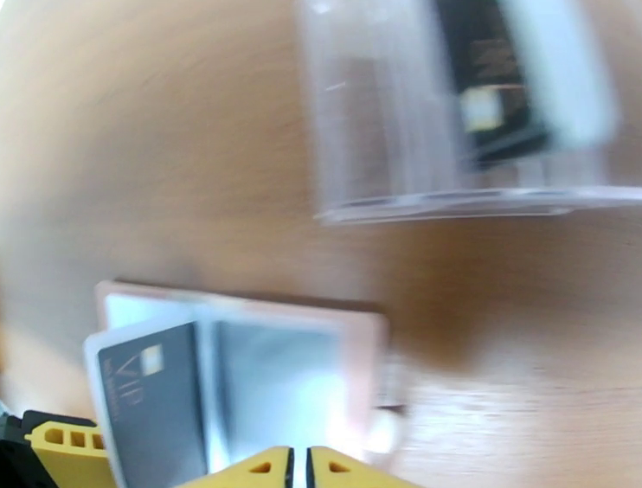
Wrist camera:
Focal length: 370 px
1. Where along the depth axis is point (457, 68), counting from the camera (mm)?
Around 121 mm
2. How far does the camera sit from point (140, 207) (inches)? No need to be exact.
Around 7 in
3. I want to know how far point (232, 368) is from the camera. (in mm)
Around 149 mm
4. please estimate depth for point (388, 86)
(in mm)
Around 130 mm
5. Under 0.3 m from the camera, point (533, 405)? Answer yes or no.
Yes
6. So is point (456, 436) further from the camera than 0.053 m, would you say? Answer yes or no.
Yes
